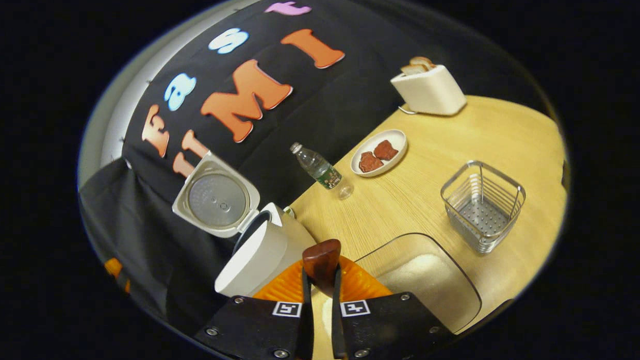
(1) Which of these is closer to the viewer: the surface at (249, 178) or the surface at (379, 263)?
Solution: surface at (379, 263)
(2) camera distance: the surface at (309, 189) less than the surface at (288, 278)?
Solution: no
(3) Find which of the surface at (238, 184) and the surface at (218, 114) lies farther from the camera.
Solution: surface at (218, 114)
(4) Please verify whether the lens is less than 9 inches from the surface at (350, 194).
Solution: no
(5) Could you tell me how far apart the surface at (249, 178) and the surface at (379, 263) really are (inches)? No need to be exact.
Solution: 28
